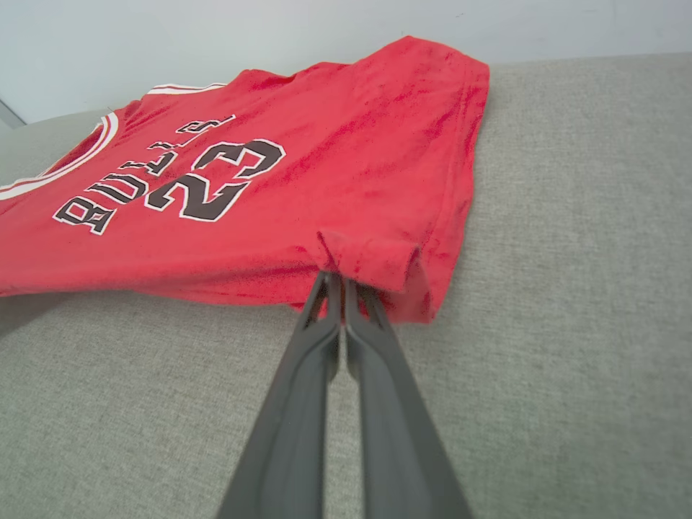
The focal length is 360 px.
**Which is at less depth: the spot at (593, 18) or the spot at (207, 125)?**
spot at (207, 125)

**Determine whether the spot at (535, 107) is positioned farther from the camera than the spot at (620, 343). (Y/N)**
Y

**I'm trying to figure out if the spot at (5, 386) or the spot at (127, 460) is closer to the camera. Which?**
spot at (127, 460)

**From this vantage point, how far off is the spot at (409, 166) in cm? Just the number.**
22.2

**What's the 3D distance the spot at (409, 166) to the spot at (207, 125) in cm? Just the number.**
21.3

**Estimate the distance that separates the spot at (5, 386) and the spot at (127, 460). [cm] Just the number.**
11.7

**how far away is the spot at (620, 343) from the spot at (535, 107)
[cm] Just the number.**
17.2

